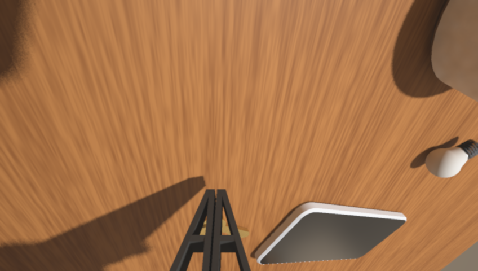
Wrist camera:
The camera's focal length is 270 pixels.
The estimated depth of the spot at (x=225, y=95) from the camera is 4 in.
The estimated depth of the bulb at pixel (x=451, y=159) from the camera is 7 in.
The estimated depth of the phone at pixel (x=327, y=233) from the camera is 8 in.
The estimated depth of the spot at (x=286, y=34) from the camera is 4 in.
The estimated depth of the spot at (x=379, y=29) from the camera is 4 in.
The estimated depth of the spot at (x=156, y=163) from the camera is 5 in.
